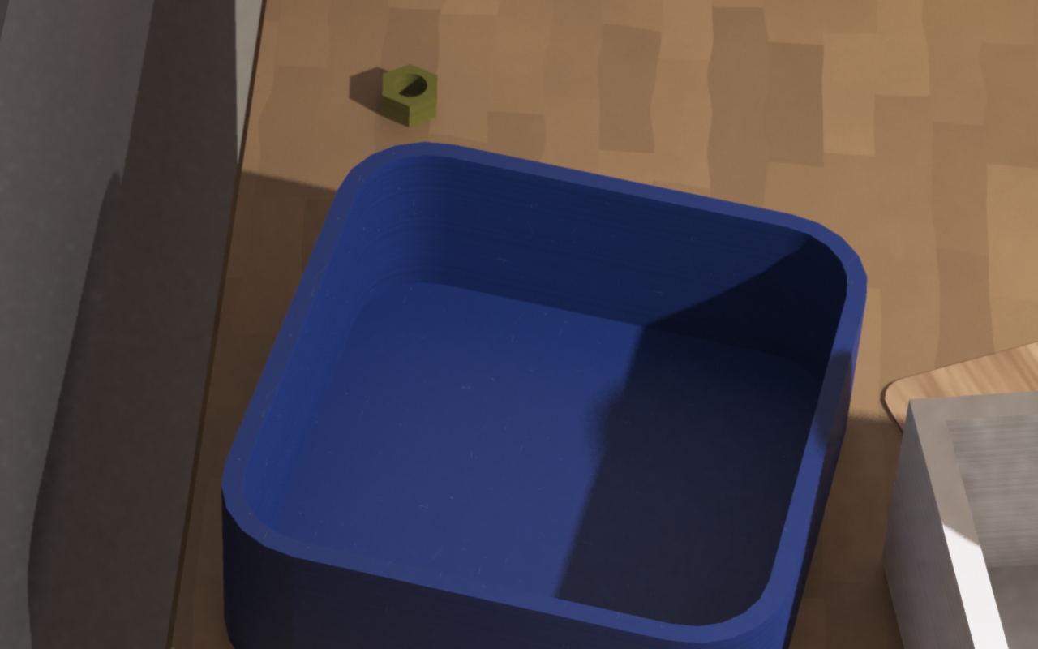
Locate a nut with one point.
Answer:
[410,85]

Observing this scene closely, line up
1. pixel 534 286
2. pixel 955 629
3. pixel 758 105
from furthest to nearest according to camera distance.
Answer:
1. pixel 758 105
2. pixel 534 286
3. pixel 955 629

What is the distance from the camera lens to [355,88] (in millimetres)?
1365

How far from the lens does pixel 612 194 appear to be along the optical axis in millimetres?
1246

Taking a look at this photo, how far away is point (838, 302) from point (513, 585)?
141mm

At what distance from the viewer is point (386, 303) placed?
4.227ft

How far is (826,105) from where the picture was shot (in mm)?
1370

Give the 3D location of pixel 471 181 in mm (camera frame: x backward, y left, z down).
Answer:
(-1258, 16, -47)

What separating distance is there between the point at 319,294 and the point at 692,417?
135 mm

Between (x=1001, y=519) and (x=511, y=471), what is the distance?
159mm

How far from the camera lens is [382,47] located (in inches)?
54.36

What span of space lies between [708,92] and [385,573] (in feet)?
1.010

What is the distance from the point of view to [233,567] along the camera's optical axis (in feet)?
3.801

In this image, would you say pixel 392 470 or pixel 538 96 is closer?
pixel 392 470

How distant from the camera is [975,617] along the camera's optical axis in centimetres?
110.9

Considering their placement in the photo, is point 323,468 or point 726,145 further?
point 726,145

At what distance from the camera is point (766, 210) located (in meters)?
1.242

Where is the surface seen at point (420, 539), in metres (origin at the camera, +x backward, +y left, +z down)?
(-1.217, 0.031, 0.068)
